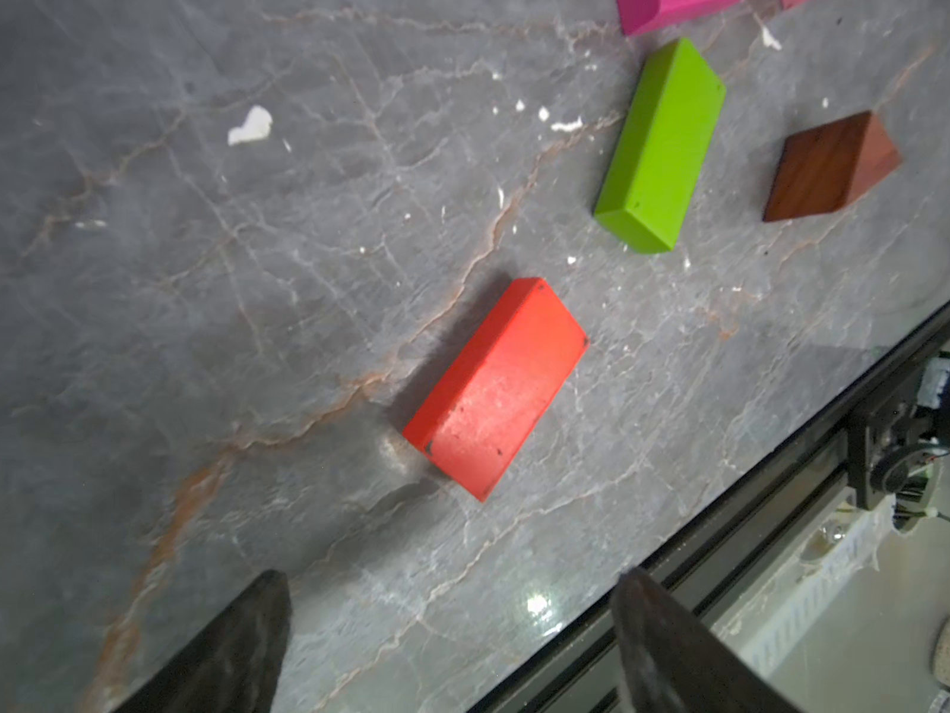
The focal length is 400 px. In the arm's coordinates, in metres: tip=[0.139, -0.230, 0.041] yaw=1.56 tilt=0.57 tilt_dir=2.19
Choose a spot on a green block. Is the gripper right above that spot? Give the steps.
Green block: at (680, 92)
Spot straight below the gripper: (399, 519)
Error right in the image ≈ 0.099 m
Error up in the image ≈ 0.128 m
Image right, in the arm's axes = (cos(yaw), sin(yaw)) = (cos(1.56), sin(1.56)) = (0.011, 1.000)
Image up, in the arm's axes = (-sin(yaw), cos(yaw)) = (-1.000, 0.011)
Move = error right × image right + error up × image up = 0.099 × (0.011, 1.000) + 0.128 × (-1.000, 0.011) = (-0.127, 0.100) m
Target = tip + move = (0.139, -0.230) + (-0.127, 0.100) = (0.012, -0.130) m
Distance to move = √((-0.127)² + 0.100²) = 0.162 m
Lined up (within 0.02 m)? 0.162 ≥ 0.02, so no
